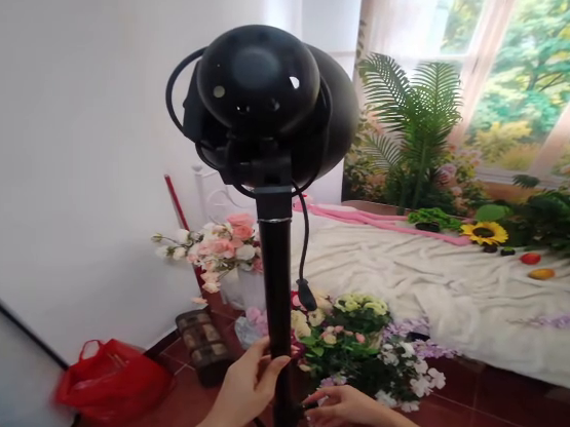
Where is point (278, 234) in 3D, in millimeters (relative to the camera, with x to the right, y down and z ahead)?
(-5, 23, 257)

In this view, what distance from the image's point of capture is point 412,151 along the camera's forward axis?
2.147m

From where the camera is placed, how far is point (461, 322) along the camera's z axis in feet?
4.222

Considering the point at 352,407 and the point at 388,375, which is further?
the point at 388,375

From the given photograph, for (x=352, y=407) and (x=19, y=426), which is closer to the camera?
(x=352, y=407)

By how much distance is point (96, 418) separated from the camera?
3.565 feet

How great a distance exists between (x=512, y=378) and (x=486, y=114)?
6.191 ft

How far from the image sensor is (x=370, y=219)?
7.013 ft

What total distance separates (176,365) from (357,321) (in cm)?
91.5

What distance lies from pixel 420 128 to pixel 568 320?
1509 mm

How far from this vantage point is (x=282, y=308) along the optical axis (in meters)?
0.307

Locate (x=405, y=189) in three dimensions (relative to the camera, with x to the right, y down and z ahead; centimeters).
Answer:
(81.5, -19.6, 229.2)

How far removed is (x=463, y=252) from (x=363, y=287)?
29.94 inches

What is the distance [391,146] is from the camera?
2.124 metres

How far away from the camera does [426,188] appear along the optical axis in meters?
2.461

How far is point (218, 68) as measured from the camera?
172 millimetres

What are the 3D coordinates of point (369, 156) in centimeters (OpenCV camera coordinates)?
(57.9, -49.9, 236.9)

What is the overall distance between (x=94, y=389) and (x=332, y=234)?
1.493 m

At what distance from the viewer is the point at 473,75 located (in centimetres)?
197.1

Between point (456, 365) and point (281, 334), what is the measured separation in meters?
1.584
